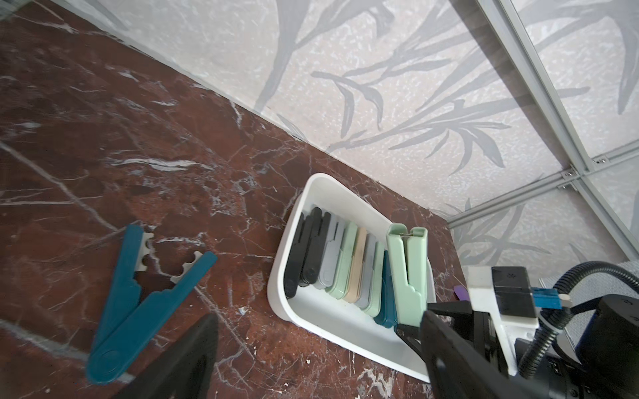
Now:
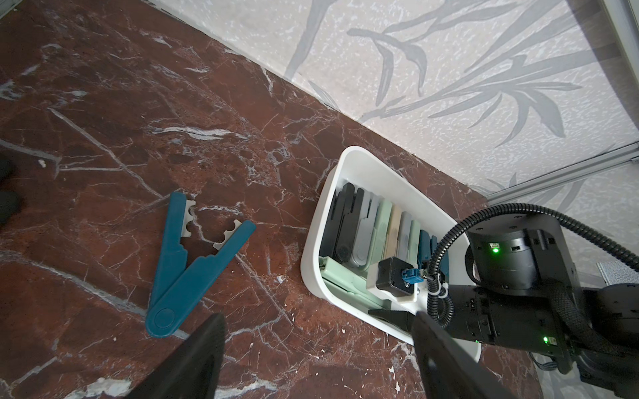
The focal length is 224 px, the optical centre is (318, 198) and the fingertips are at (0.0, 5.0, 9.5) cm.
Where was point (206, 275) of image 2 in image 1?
[161, 311]
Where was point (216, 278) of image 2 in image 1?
[171, 313]
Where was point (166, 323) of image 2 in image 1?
[111, 367]
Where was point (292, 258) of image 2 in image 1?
[256, 288]
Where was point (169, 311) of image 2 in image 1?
[116, 352]
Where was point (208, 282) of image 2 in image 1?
[162, 318]
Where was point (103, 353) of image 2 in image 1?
out of view
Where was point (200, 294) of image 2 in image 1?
[153, 332]
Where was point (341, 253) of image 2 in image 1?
[307, 275]
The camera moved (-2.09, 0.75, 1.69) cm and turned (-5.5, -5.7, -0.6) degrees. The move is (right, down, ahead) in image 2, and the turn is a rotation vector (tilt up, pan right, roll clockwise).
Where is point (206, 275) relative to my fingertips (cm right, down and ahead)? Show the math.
Match in image 1: (161, 311)
Lens distortion: small
With the camera's turn undone = (161, 311) rotated by (5.5, 5.7, 0.6) degrees = (197, 278)
Shift in x = 197 - 206 = -9 px, too small to triangulate
Depth ≈ 24.5 cm
Right of the camera ≈ -12.2 cm
Down from the camera ≈ 7.9 cm
From the fingertips = (right, down, depth) - fingertips = (-12.2, 7.9, 24.5) - (0.0, 5.0, 9.5) = (-12.2, 2.9, 15.0) cm
Is that point where the fingertips would close? no
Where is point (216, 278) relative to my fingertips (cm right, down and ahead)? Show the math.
Match in image 1: (171, 313)
Lens distortion: small
With the camera's turn undone = (171, 313) rotated by (5.5, 5.7, 0.6) degrees = (205, 280)
Shift in x = 205 - 216 = -11 px
Pixels from centre = 205 - 318 = -113 px
Depth = (focal length * move right - pixels from centre * move ahead) / shift = (224 * (-2.09) - (-113) * 1.69) / (-11) = (-468.16 - (-190.97)) / (-11) = -277.19 / (-11) = 25.2 cm
Right of the camera ≈ -11.5 cm
Down from the camera ≈ 8.5 cm
From the fingertips = (right, down, depth) - fingertips = (-11.5, 8.5, 25.2) - (0.0, 5.0, 9.5) = (-11.5, 3.5, 15.7) cm
Is that point where the fingertips would close? no
